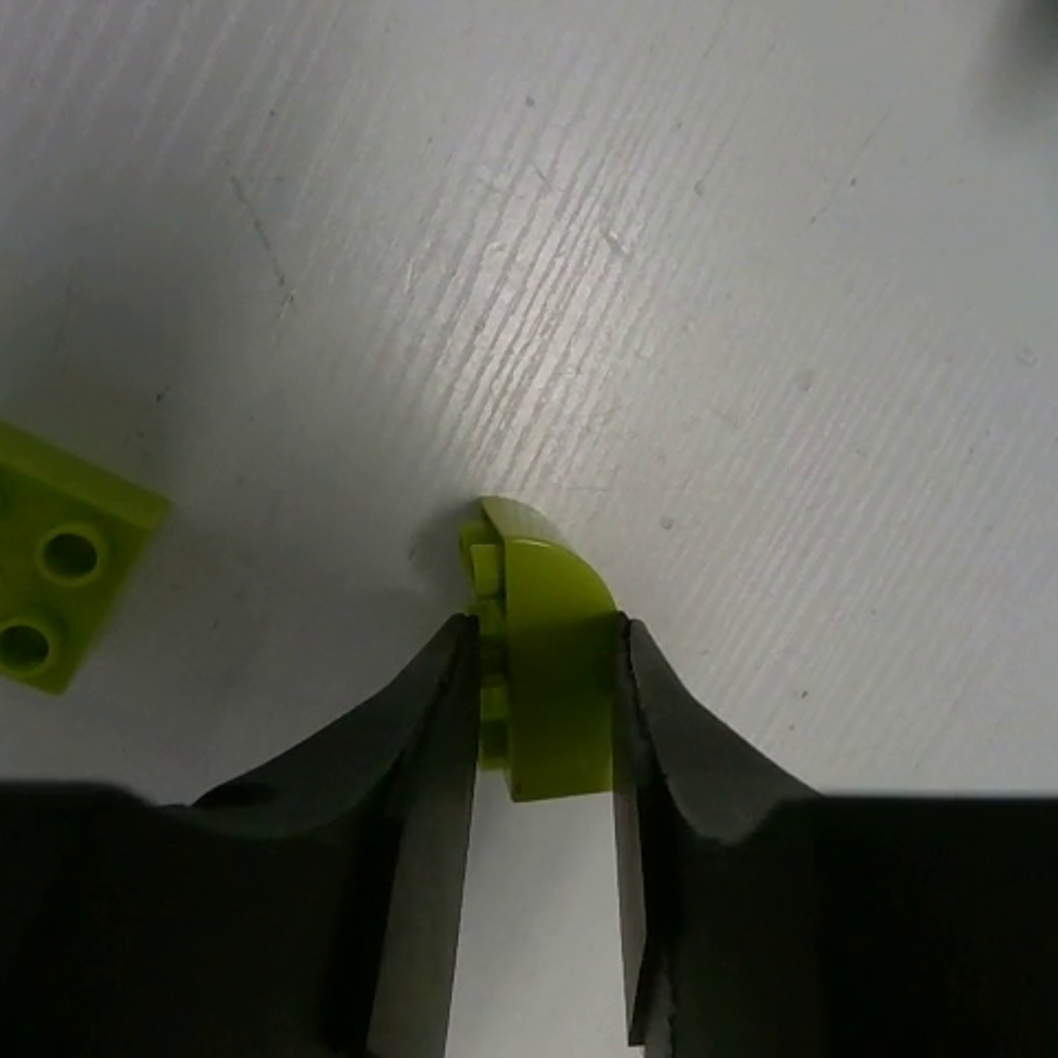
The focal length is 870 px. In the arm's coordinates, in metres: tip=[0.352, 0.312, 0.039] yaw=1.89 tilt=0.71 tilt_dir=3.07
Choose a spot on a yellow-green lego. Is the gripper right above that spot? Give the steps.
Yellow-green lego: at (14, 541)
Spot straight below the gripper: (548, 638)
Gap right in the image ≈ -0.079 m
Gap up in the image ≈ 0.021 m
Image right, in the arm's axes = (cos(yaw), sin(yaw)) = (cos(1.89), sin(1.89)) = (-0.314, 0.949)
Image up, in the arm's axes = (-sin(yaw), cos(yaw)) = (-0.949, -0.314)
Move = gap right × image right + gap up × image up = -0.079 × (-0.314, 0.949) + 0.021 × (-0.949, -0.314) = (0.005, -0.082) m
New position = tip + move = (0.352, 0.312) + (0.005, -0.082) = (0.357, 0.230) m
Length of the move = √(0.005² + (-0.082)²) = 0.082 m
Lined up (within 0.02 m)? 0.082 ≥ 0.02, so no
